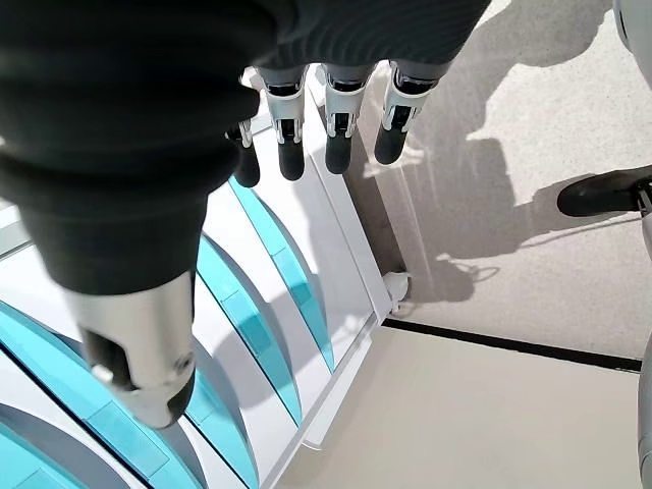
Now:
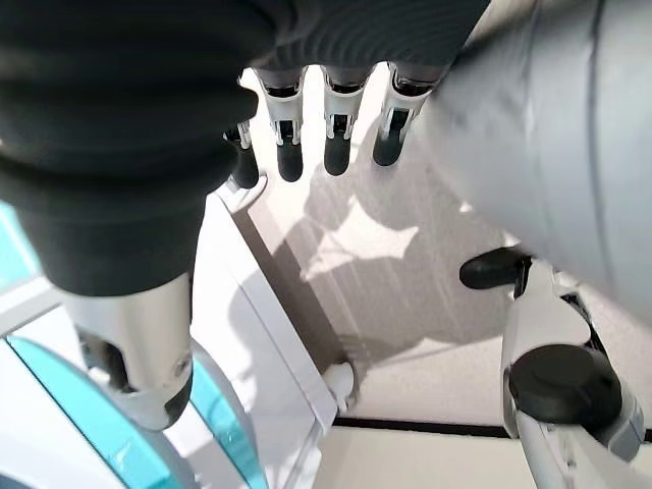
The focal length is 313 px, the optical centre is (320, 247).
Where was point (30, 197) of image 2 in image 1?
on the gripper
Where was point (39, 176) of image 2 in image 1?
on the gripper
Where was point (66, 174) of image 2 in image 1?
on the gripper
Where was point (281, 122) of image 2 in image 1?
on the gripper
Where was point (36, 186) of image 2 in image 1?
on the gripper
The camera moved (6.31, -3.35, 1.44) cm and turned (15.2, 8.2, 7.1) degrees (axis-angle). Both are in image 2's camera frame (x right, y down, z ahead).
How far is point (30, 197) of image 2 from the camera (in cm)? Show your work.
In image 1: it moves with the camera, so can't triangulate
Depth by eye ≈ 4.0 cm
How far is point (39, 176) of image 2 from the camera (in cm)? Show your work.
In image 1: it moves with the camera, so can't triangulate
Depth by eye ≈ 4.0 cm
